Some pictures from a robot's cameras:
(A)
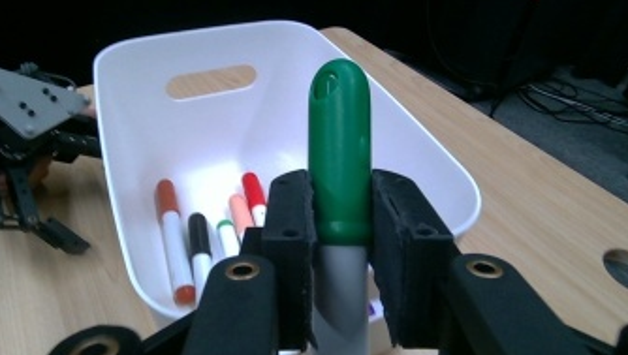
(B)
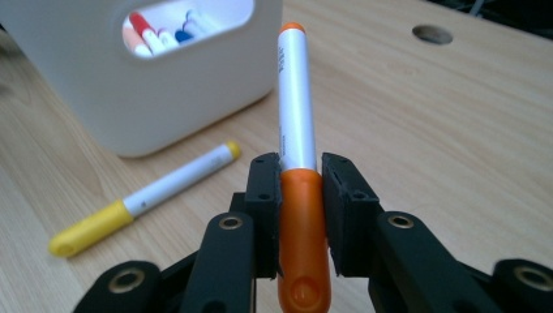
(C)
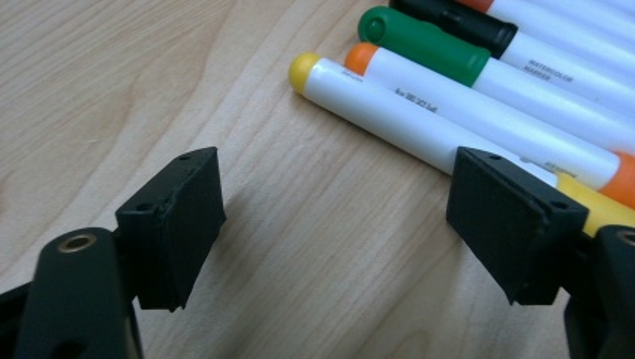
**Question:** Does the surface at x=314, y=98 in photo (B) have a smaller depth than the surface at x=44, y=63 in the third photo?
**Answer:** no

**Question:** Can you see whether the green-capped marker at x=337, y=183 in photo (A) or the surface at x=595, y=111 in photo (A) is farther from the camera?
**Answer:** the surface at x=595, y=111 in photo (A)

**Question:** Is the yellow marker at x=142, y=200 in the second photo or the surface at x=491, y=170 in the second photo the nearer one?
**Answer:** the yellow marker at x=142, y=200 in the second photo

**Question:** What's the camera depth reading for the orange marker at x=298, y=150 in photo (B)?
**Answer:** 0.094m

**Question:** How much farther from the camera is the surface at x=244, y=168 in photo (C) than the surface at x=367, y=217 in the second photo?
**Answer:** 0.038m

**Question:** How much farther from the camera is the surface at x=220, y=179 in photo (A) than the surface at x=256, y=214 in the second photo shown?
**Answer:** 0.343m

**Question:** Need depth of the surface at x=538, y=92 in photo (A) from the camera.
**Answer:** 1.842m

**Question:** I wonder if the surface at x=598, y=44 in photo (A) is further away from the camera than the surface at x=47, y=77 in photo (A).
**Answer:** yes

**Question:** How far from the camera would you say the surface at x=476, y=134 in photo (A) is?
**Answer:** 0.508m

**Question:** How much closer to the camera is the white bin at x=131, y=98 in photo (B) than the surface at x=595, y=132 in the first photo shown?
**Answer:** 1.508m

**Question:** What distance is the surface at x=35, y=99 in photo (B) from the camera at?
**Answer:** 0.271m

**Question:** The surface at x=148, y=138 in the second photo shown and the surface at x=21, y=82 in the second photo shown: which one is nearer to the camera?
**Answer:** the surface at x=148, y=138 in the second photo shown

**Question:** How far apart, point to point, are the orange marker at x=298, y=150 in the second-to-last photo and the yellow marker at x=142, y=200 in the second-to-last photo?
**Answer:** 0.138m

